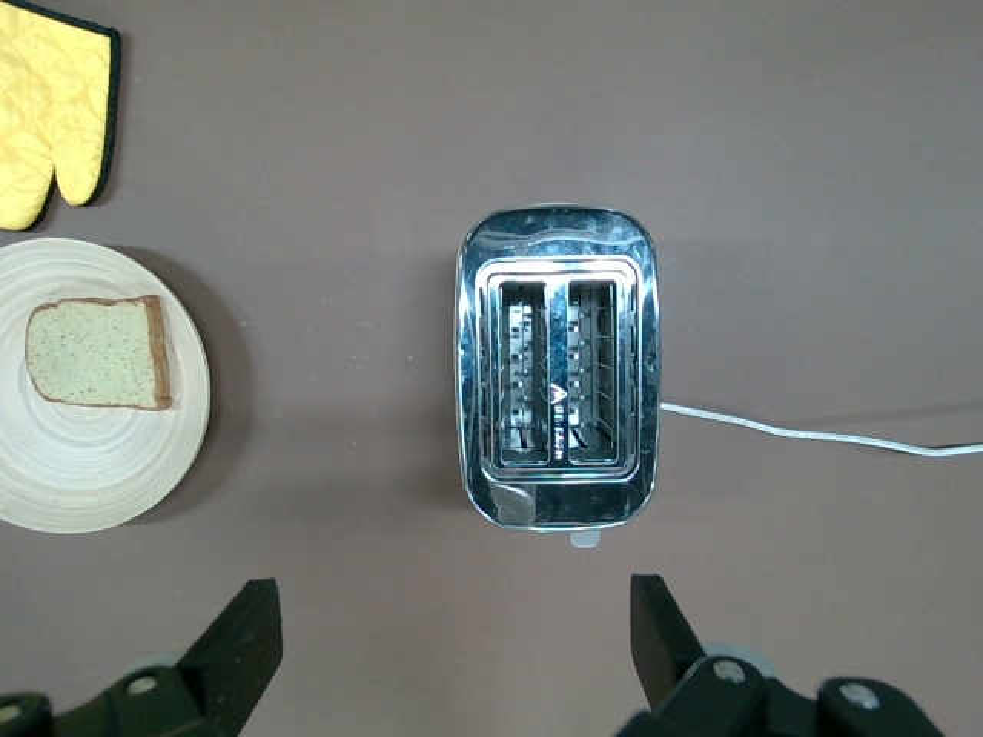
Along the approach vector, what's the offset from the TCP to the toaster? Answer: 289 millimetres or so.
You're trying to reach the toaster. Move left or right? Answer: It's right for the toaster.
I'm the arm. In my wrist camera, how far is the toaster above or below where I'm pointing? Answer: Around 28 millimetres up, I think.
